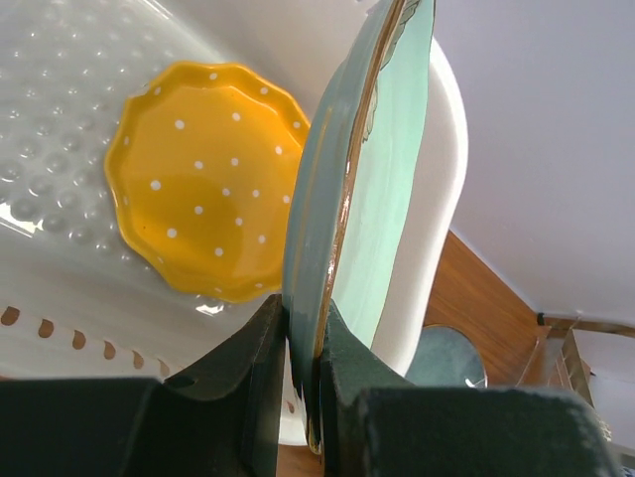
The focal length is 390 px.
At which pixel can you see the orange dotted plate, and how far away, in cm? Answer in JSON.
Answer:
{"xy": [198, 189], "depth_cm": 30.9}

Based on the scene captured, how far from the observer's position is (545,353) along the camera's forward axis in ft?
2.182

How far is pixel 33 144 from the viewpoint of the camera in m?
0.253

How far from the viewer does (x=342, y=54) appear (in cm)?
30.8

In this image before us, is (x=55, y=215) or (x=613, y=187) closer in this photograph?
(x=55, y=215)

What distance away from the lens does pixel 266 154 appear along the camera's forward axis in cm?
34.8

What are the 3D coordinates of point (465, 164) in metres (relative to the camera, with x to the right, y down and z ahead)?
(0.113, -0.062, 0.308)

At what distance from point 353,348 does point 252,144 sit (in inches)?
10.96

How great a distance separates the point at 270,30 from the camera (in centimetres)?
30.7

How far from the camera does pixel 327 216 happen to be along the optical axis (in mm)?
107

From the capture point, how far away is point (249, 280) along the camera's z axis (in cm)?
32.8

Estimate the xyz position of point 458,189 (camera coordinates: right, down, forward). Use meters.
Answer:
(0.106, -0.041, 0.304)

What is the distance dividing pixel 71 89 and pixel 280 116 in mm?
162

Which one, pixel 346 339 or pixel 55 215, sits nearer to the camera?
pixel 346 339

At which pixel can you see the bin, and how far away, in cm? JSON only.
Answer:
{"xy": [442, 199], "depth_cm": 30.2}

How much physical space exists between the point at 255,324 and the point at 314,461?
33.2 centimetres

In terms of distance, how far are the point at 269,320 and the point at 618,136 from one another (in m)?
0.356

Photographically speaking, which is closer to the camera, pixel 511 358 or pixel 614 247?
pixel 614 247

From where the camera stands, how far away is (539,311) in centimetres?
70.0
